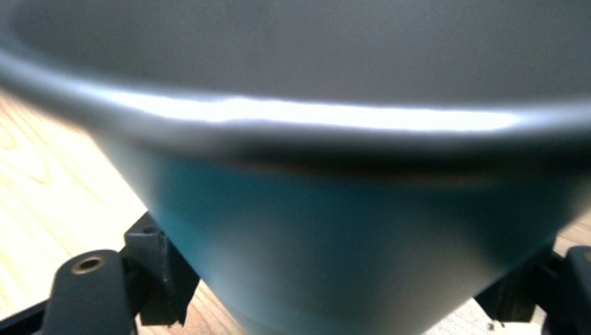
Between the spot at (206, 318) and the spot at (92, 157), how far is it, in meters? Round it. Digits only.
0.13
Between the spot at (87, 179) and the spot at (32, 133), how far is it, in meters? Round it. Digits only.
0.08
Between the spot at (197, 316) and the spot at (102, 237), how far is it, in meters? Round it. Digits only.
0.07
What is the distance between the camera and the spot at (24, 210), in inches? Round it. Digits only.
6
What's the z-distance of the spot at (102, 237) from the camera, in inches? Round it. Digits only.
6
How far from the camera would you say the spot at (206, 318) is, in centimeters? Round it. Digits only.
12
